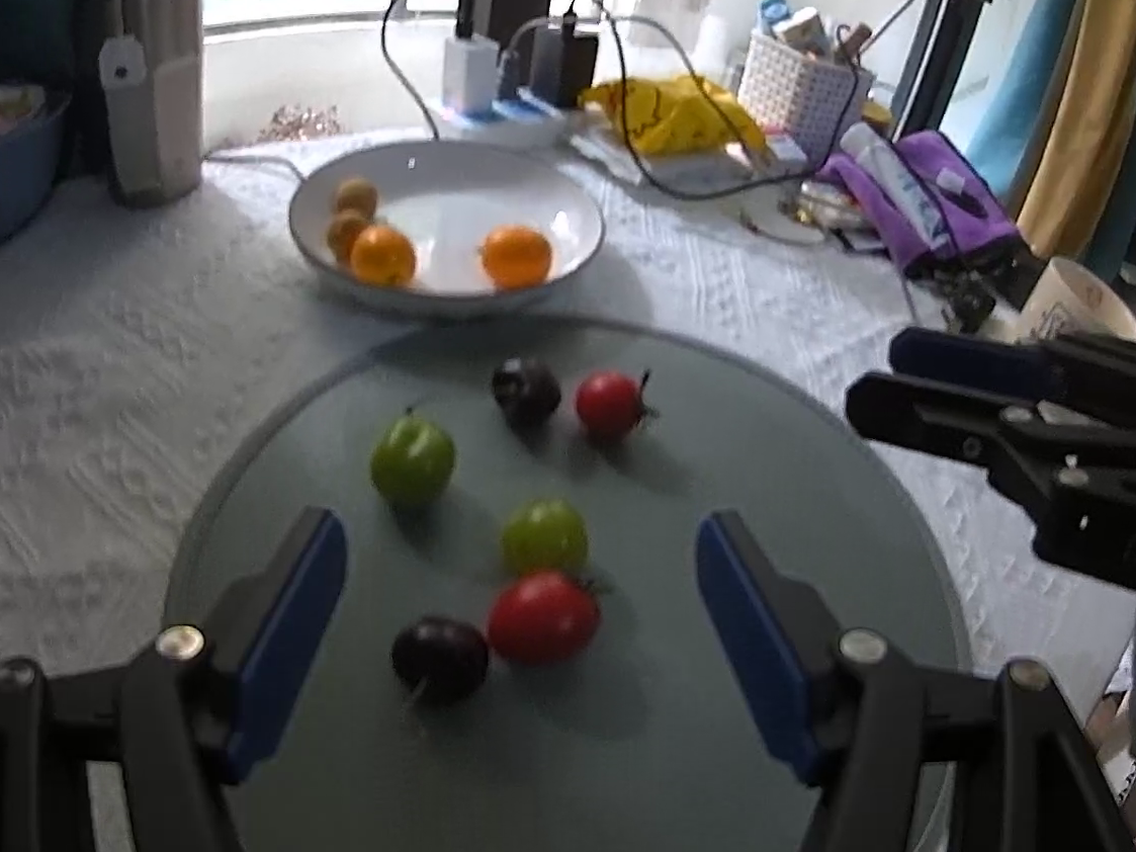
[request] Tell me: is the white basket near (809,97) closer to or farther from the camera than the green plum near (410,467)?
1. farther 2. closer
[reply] 1.
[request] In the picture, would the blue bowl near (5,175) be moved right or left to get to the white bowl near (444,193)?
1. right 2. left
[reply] 1.
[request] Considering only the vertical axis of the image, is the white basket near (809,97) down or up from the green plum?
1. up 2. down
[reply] 1.
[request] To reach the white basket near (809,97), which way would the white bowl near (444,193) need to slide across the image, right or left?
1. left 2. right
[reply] 2.
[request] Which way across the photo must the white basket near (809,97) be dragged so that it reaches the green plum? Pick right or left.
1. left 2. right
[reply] 1.
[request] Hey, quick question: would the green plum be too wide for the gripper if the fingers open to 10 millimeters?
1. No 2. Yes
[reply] 2.
